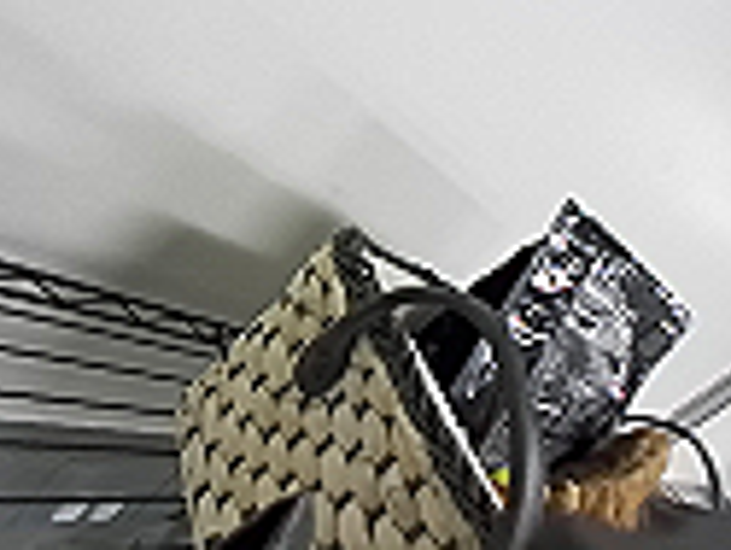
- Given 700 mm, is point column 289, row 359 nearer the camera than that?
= Yes.
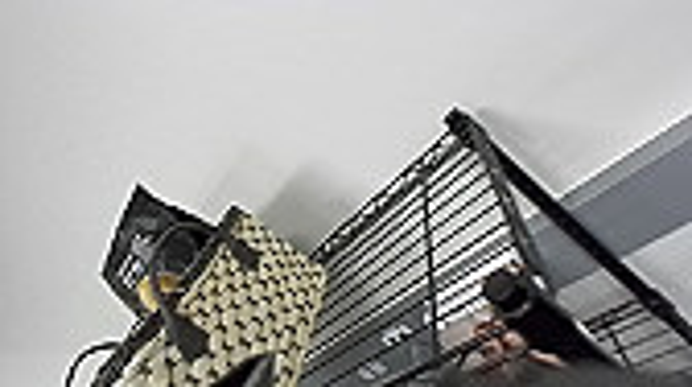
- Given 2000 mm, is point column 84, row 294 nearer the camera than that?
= Yes.
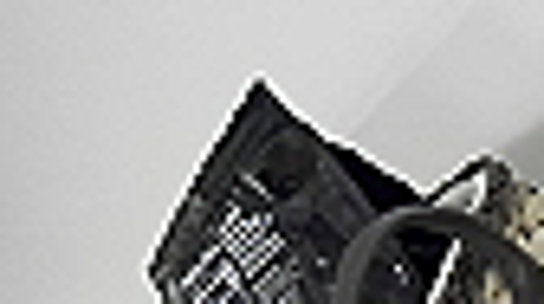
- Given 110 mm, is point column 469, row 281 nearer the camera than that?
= No.
